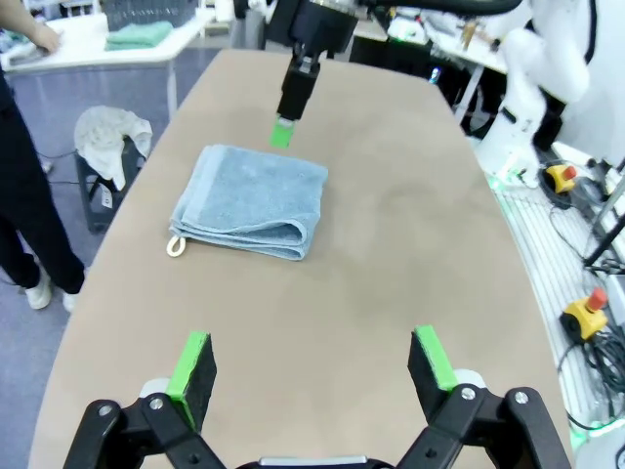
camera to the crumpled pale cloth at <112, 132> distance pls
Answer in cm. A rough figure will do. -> About 120 cm from the camera.
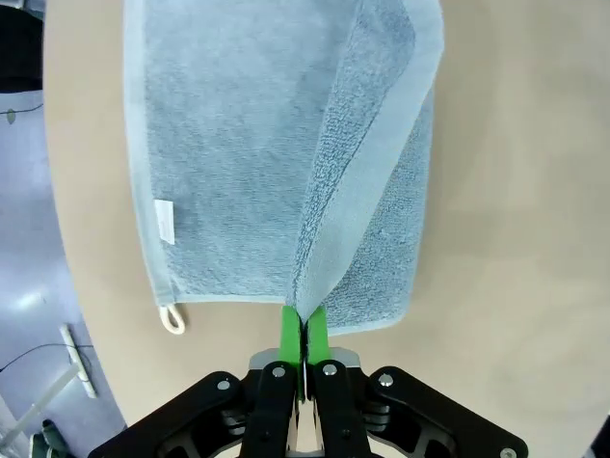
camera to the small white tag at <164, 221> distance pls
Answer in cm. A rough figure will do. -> About 26 cm from the camera.
